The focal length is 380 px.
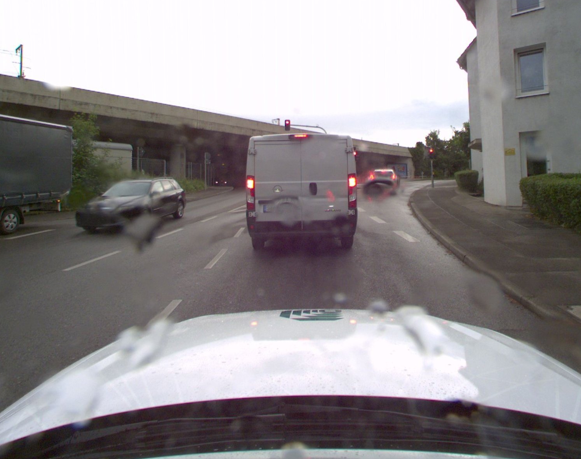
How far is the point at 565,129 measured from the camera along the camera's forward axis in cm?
1077

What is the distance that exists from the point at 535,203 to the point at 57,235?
1265 cm

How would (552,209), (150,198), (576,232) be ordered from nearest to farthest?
(576,232)
(552,209)
(150,198)

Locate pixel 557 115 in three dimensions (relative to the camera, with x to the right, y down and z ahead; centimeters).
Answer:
(822, -342, 1081)

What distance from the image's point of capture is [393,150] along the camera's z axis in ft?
210

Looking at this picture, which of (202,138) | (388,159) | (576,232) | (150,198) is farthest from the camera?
(388,159)

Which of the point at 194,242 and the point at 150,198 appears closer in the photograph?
the point at 194,242

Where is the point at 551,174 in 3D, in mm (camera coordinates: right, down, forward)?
(6796, -1414, 9414)

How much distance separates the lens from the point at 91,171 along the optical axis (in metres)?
18.0

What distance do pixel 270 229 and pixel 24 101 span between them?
2619 centimetres

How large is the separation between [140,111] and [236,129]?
404 inches

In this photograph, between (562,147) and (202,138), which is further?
(202,138)

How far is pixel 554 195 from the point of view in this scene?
8.21 metres

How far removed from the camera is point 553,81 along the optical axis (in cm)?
1074

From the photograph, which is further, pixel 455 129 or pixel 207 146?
pixel 207 146

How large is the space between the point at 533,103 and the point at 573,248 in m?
7.15

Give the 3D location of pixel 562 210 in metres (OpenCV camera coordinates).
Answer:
(6.02, -0.42, 8.12)

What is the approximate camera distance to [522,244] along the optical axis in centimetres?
677

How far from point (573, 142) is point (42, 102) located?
3001 centimetres

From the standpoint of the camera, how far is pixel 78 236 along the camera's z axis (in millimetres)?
9970

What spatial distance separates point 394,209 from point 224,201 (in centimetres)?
994

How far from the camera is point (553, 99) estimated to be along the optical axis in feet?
35.6

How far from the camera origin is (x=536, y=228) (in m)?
8.19
